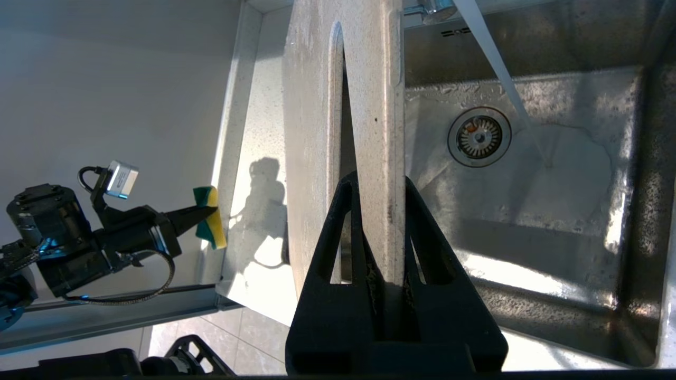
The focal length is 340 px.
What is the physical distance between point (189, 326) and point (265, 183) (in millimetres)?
1761

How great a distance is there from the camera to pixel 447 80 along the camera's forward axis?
2.201 feet

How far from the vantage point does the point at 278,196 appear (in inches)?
24.98

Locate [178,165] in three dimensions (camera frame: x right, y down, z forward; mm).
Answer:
(-299, -48, 639)

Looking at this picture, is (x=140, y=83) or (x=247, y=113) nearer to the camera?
(x=140, y=83)

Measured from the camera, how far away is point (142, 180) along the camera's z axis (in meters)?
0.601

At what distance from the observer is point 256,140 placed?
0.688 metres

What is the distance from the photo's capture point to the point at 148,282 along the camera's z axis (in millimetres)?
622

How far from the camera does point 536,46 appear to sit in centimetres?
52.5

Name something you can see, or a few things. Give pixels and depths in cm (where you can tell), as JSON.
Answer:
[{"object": "drain", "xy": [479, 137], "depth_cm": 63.8}, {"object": "spout", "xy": [430, 6]}]

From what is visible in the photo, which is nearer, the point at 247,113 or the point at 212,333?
the point at 247,113

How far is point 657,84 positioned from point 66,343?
0.998 metres

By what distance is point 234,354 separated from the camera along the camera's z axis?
183.3cm

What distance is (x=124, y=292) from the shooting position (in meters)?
0.599

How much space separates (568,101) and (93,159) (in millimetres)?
788

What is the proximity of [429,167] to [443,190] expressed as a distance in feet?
0.183

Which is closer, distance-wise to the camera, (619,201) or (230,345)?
(619,201)

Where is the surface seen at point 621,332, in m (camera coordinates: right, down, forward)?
(0.377, 0.188, 0.444)
